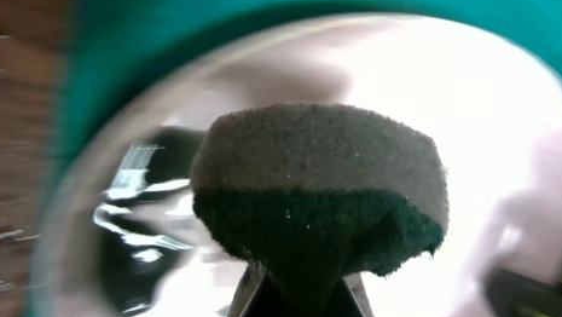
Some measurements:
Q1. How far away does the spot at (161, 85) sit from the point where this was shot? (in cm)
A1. The depth is 11.0 cm.

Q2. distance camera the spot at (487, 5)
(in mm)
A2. I'd estimate 114 mm.

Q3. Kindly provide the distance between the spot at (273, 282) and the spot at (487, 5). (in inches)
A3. It comes to 4.1 in.

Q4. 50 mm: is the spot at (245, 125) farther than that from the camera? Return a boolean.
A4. True

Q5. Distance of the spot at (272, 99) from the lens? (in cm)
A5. Approximately 11.7 cm.

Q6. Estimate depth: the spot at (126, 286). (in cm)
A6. 14.5 cm, roughly.

